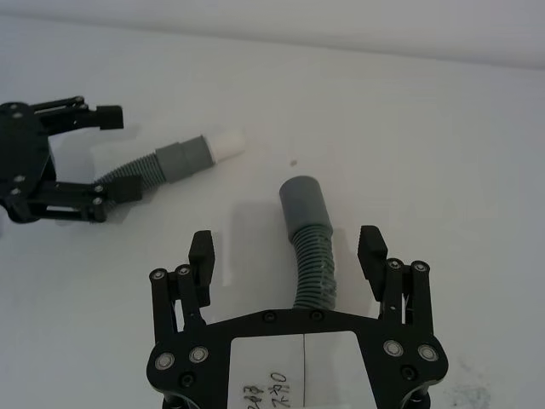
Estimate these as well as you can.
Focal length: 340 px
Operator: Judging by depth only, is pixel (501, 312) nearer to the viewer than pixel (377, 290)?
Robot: No.
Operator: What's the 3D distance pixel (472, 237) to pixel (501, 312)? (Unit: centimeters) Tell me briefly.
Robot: Around 4.6 centimetres, point to point.
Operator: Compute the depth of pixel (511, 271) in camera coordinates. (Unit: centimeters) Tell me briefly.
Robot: Approximately 19.3 centimetres.
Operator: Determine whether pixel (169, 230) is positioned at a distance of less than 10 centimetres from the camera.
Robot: No.
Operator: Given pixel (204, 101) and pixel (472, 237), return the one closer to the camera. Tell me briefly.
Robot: Pretty sure it's pixel (472, 237).
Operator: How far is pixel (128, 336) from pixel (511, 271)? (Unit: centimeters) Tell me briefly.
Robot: Looks like 22.6 centimetres.
